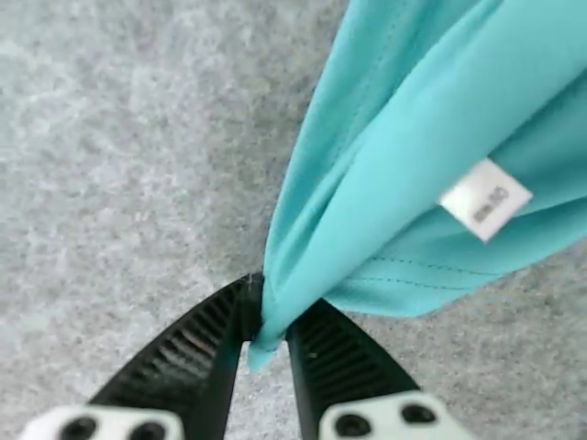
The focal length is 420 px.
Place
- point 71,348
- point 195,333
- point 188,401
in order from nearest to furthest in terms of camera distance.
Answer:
point 188,401
point 195,333
point 71,348

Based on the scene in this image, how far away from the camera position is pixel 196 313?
0.107m

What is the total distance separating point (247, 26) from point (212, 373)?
0.078 metres

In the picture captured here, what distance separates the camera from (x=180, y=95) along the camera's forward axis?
0.104m

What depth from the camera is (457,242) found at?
0.113 meters

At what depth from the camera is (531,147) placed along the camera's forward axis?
0.339 ft

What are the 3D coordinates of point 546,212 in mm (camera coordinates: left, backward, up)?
(-68, -109, 1)

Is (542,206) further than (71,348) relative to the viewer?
No

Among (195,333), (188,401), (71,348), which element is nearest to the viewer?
(188,401)

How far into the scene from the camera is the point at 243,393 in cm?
14.1

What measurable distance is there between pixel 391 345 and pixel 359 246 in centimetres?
4.3

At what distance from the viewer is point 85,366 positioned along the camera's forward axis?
0.138m

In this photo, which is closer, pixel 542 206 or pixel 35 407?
pixel 542 206

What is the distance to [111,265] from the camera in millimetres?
123

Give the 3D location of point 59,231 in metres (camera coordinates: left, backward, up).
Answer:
(0.064, -0.119, -0.004)

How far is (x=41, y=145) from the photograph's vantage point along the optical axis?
11.0 cm

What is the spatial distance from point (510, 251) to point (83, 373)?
13.7 cm

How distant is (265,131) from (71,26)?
0.169 ft

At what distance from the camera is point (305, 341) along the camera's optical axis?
0.330 ft

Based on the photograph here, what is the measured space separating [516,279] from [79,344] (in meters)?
0.136

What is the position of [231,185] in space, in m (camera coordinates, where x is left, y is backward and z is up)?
(0.014, -0.113, 0.008)

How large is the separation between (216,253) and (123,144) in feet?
0.127
